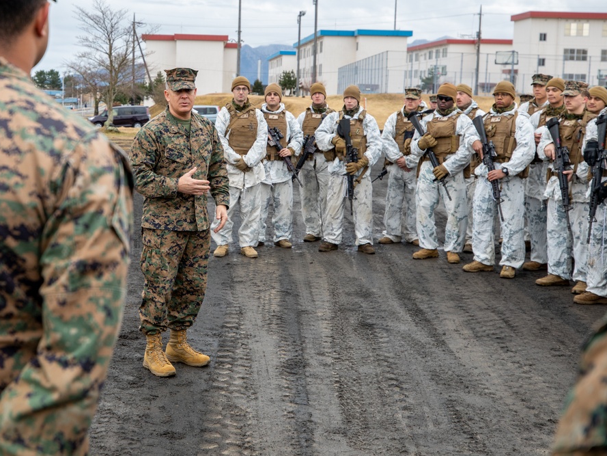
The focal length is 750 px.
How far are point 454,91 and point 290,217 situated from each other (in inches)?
119

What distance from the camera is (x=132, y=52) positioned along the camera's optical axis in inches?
1748

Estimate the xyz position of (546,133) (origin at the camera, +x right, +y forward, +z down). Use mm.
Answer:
(3034, 9289, -1176)

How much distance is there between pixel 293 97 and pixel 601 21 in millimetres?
32818

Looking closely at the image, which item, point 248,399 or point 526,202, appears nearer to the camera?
point 248,399

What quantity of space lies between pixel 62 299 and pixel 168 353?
13.6 feet

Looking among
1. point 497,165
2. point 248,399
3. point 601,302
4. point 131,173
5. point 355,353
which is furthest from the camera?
point 497,165

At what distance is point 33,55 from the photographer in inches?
81.4

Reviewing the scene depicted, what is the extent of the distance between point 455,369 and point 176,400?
85.4 inches

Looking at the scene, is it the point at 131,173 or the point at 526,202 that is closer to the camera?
the point at 131,173

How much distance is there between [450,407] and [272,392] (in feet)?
4.05

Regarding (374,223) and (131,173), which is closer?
(131,173)

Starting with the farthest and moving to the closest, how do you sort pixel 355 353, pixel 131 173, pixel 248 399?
pixel 355 353, pixel 248 399, pixel 131 173

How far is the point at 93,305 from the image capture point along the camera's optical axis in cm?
186

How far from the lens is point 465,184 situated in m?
10.5

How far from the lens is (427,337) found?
666cm

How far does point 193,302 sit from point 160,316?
0.96 feet

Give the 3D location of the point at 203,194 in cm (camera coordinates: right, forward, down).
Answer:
(-74, 553, -25)

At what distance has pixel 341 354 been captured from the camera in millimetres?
6146

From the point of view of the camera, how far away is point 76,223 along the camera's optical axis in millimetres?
1864

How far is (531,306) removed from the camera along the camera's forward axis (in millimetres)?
7880

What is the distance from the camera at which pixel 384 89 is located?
4933 cm

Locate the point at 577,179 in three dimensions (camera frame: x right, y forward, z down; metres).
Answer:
(3.20, 8.69, -0.57)
